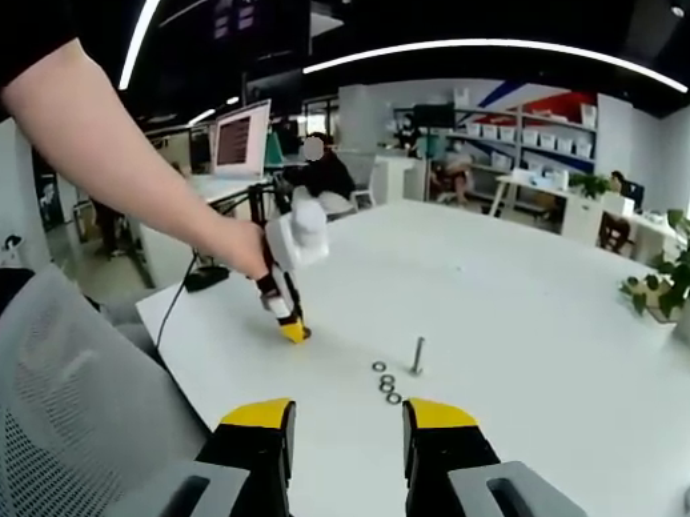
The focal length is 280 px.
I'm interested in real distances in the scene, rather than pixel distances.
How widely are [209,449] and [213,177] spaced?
107.9 centimetres

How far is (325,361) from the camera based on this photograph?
37.2 cm

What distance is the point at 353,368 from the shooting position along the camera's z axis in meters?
0.36

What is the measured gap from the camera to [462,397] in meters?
0.30

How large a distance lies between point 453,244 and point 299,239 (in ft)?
1.92

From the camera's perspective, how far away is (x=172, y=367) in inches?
13.63

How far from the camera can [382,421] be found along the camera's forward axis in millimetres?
275

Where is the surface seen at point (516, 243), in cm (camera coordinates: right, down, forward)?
(55.9, -5.9, 80.0)

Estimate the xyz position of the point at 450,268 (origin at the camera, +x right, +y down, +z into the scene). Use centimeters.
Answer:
(25.0, 2.1, 63.2)

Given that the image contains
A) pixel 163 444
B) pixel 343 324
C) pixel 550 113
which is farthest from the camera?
pixel 550 113

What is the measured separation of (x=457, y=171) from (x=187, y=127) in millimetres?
4880

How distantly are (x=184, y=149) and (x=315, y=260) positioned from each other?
17.315 ft

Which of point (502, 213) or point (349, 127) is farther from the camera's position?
point (349, 127)

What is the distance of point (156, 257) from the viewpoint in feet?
5.85

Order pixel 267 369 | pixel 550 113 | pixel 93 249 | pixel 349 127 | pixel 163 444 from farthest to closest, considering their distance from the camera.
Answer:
1. pixel 349 127
2. pixel 550 113
3. pixel 93 249
4. pixel 267 369
5. pixel 163 444

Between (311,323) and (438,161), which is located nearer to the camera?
(311,323)

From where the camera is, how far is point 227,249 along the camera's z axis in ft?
0.98

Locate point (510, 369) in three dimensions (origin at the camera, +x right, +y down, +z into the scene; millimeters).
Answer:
(239, 153, 329)

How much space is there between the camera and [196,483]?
48 millimetres

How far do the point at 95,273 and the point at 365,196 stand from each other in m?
3.25

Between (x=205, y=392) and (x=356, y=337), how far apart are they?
0.24 m

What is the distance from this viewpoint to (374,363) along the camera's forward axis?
1.200 ft

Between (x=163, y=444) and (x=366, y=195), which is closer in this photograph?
(x=163, y=444)
